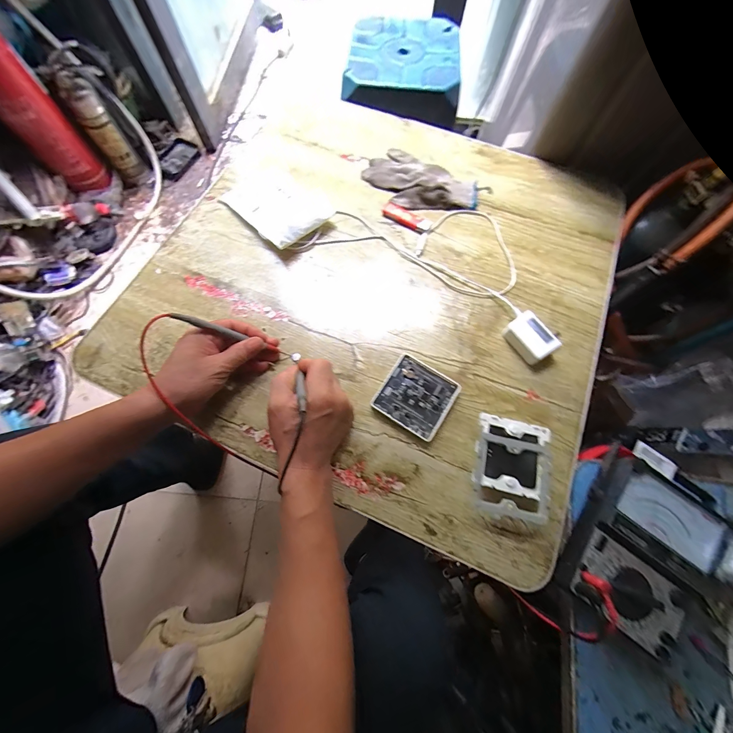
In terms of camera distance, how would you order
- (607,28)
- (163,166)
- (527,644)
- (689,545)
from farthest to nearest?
(163,166), (527,644), (607,28), (689,545)

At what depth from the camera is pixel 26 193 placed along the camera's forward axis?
906 millimetres

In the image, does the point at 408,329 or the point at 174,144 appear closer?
the point at 408,329

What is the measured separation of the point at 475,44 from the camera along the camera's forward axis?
0.99m

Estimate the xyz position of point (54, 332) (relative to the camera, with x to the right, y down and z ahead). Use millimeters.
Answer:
(-925, -102, 922)

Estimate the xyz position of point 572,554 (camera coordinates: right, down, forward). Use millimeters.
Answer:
(227, 207, 342)

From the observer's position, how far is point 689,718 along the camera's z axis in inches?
12.44

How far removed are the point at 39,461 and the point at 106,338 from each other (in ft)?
0.64

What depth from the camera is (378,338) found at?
0.44 m

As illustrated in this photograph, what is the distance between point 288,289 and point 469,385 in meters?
0.30

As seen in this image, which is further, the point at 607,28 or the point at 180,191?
the point at 180,191

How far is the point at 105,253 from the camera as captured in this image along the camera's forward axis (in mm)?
1029

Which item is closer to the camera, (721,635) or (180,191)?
(721,635)

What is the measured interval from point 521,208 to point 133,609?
3.865 ft

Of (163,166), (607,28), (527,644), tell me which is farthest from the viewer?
(163,166)

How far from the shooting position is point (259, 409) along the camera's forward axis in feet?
1.33

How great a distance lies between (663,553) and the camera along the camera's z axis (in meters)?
0.32

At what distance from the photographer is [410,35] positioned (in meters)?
0.71

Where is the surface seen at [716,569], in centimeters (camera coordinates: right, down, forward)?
(36.0, 20.9, 32.0)

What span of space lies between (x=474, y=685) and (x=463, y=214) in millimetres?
885

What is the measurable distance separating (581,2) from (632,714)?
1171mm

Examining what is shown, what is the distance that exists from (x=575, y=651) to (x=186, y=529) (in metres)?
0.82

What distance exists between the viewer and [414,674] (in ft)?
2.10
